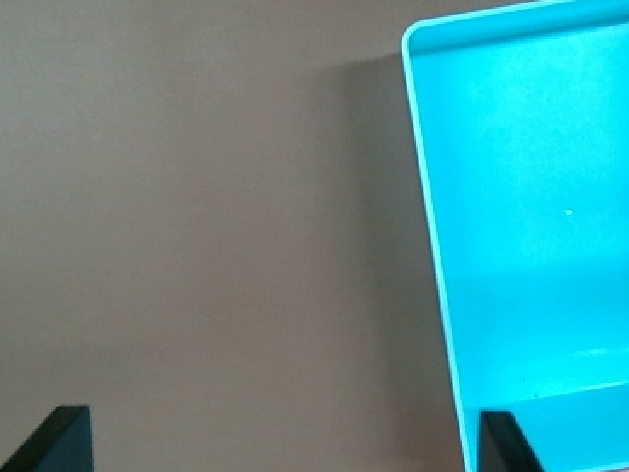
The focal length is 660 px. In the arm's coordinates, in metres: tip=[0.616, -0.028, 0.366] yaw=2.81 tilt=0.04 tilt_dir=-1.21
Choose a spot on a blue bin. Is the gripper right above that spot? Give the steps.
Blue bin: pixel (605, 132)
Spot straight below the gripper: (327, 219)
Offset right in the picture: about 0.221 m
Offset up in the picture: about 0.067 m
Picture right, in the arm's axes = (cos(yaw), sin(yaw)) = (cos(2.81), sin(2.81)) = (-0.946, 0.326)
Picture up, in the arm's axes = (-sin(yaw), cos(yaw)) = (-0.326, -0.946)
Move = offset right * picture right + offset up * picture up = 0.221 * (-0.946, 0.326) + 0.067 * (-0.326, -0.946) = (-0.231, 0.009) m
Target = tip + move = (0.616, -0.028) + (-0.231, 0.009) = (0.385, -0.019) m
Length of the move = sqrt((-0.231)^2 + 0.009^2) = 0.231 m
Lined up (within 0.02 m)? 0.231 >= 0.02, so no
